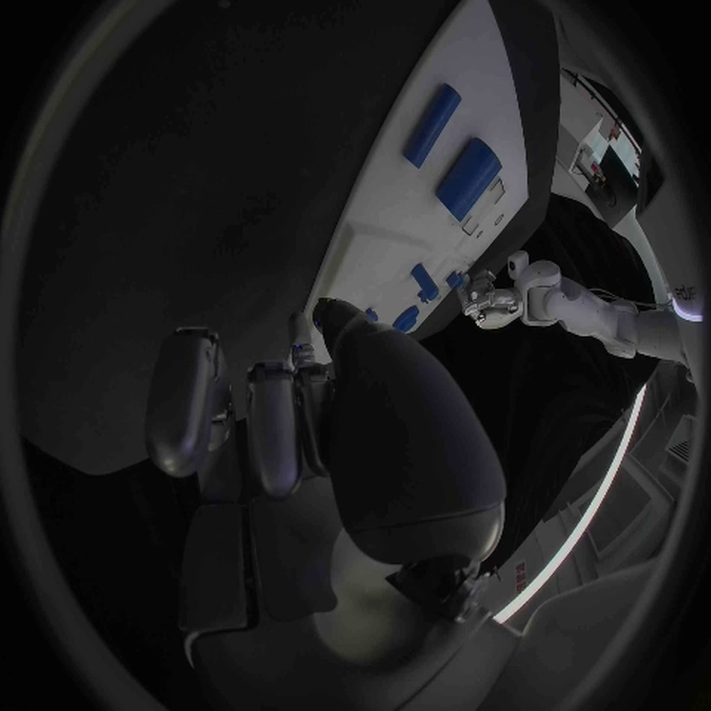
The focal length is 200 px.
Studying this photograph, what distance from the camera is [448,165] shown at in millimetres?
122

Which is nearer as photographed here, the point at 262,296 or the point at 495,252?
the point at 262,296

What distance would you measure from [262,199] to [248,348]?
0.117m

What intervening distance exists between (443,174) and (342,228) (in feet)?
0.312

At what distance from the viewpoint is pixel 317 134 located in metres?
0.075

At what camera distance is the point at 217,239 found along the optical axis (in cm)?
8.7

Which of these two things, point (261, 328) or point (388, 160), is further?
point (261, 328)

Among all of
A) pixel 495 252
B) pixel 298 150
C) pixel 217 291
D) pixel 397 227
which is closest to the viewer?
pixel 298 150

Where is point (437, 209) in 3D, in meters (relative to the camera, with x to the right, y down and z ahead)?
(0.085, -0.113, 0.165)

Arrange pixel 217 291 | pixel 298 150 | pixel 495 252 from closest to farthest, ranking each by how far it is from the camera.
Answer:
1. pixel 298 150
2. pixel 217 291
3. pixel 495 252

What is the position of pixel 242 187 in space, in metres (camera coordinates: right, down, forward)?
(-0.052, -0.065, 0.076)

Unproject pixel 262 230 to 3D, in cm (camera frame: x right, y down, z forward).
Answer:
(-5.0, -5.7, 10.1)

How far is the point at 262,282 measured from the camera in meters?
0.130

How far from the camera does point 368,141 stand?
0.298 ft

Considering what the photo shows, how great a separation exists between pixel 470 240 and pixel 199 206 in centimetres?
32.8

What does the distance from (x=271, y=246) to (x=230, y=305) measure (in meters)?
0.046

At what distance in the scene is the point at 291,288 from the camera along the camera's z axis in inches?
6.00

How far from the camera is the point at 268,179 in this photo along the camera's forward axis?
0.267 ft

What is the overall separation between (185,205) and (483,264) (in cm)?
54.8

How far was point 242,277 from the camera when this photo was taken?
0.381 ft

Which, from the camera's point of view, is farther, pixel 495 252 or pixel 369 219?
pixel 495 252

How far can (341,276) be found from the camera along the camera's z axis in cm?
15.3

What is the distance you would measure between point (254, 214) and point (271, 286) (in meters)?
0.052
